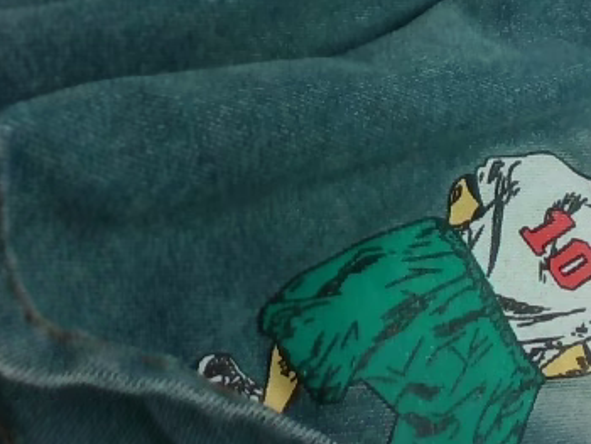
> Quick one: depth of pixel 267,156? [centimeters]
Approximately 20.5 cm
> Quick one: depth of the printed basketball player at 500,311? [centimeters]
Approximately 23.4 cm
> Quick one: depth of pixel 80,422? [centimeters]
Approximately 17.6 cm
